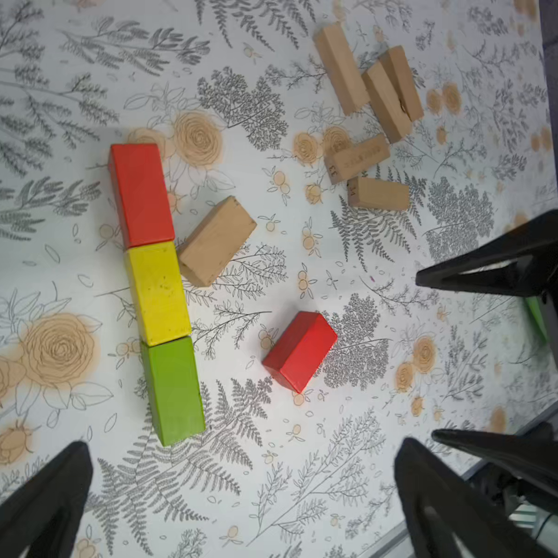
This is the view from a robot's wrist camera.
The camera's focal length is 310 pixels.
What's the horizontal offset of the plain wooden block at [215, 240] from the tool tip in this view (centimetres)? 1.6 cm left, roughly.
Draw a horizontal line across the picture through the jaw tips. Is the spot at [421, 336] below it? No.
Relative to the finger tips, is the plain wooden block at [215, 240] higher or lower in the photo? The plain wooden block at [215, 240] is higher in the photo.
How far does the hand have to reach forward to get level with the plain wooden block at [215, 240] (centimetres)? Approx. 14.4 cm.
